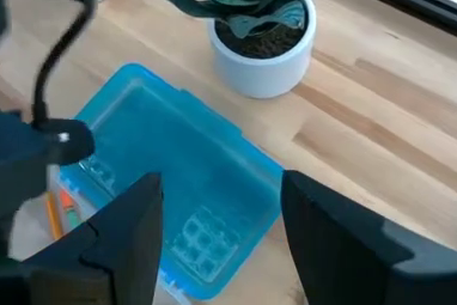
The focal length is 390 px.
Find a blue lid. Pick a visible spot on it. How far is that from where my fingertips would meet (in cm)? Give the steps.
Where the fingertips would meet: at (228, 186), depth: about 10.9 cm
Blue lid: at (184, 202), depth: about 38.0 cm
Ahead = object depth - fingertip depth = 38.0 - 10.9 = 27.1 cm
Right of the fingertips: about -1.7 cm
Down from the fingertips: about 6.2 cm
Straight-line distance = sqrt(ahead^2 + right^2 + down^2) = sqrt(27.1^2 + (-1.7)^2 + 6.2^2) = 27.9 cm
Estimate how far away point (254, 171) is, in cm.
37.7
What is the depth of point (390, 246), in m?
0.06
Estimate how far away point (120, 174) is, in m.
0.40
